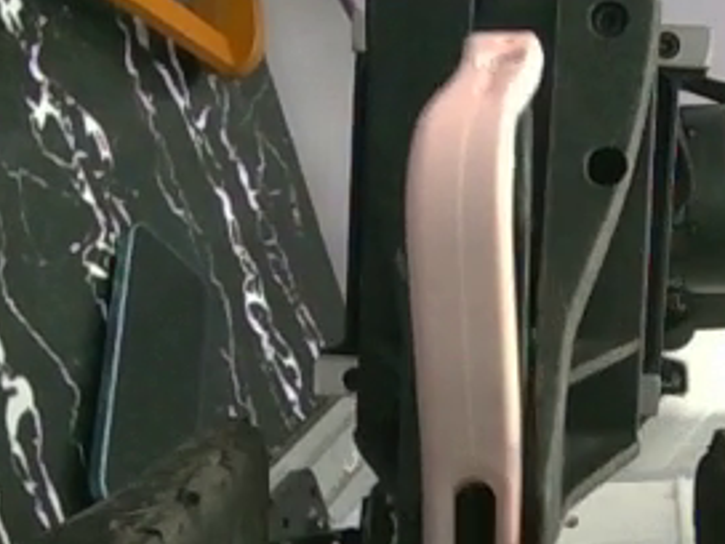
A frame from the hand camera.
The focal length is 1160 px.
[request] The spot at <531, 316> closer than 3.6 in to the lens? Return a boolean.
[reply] False
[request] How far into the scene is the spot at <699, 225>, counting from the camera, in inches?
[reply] Somewhere near 12.4 in.
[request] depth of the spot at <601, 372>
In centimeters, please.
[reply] 23.7 cm.
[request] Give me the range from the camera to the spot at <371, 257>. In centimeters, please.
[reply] It's 24.9 cm away.
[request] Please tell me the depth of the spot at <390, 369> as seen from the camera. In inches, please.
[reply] 9.5 in from the camera.
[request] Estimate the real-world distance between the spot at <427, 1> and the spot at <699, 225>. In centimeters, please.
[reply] roughly 11.9 cm
